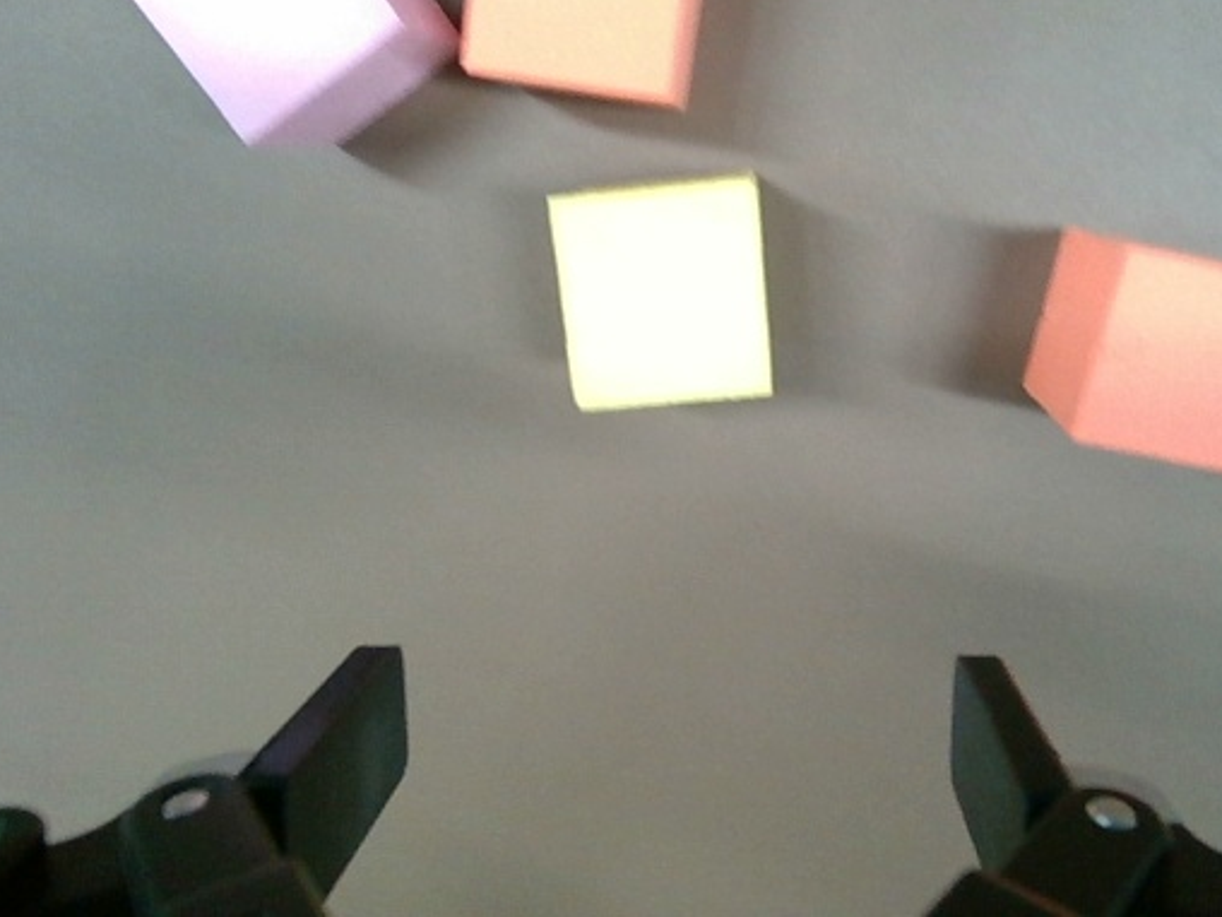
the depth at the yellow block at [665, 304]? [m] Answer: 0.274 m
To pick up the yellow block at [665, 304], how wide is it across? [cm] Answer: 5.9 cm
